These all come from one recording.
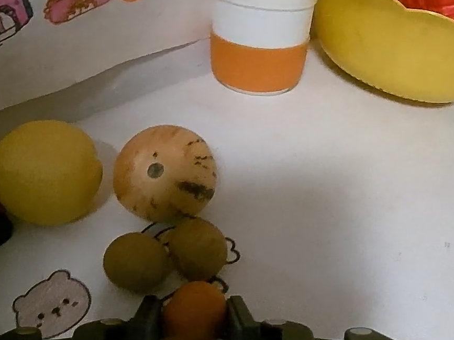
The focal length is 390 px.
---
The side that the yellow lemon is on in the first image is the left.
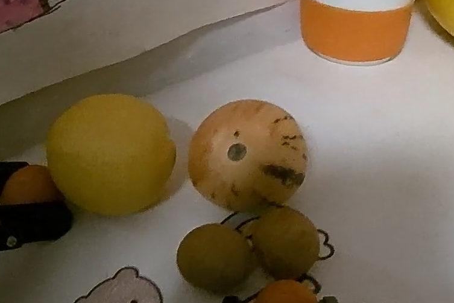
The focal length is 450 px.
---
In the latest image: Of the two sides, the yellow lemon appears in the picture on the left.
